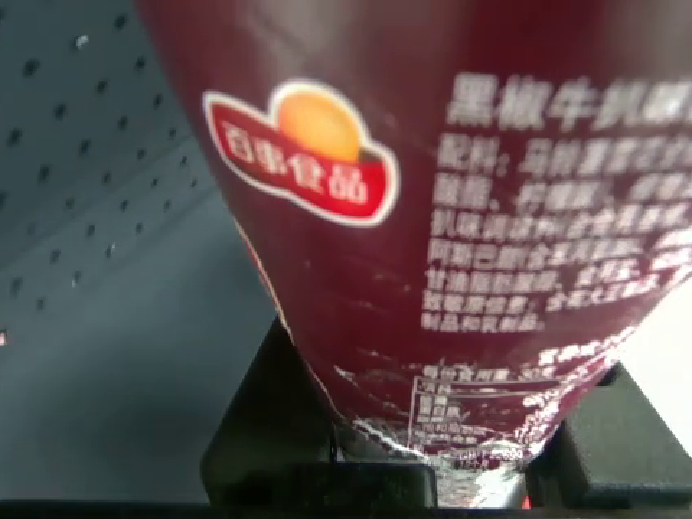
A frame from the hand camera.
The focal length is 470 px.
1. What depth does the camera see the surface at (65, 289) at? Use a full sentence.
The camera sees the surface at (65, 289) at a depth of 30.7 cm.
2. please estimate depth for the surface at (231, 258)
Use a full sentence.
The photo places the surface at (231, 258) at a depth of 33.1 cm.
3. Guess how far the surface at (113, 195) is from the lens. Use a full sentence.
The surface at (113, 195) lies at roughly 30.1 cm from the camera.
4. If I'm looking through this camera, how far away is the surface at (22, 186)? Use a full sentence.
The range from the camera to the surface at (22, 186) is 25.5 cm.
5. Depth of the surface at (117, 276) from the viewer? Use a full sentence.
The camera sees the surface at (117, 276) at a depth of 32.5 cm.
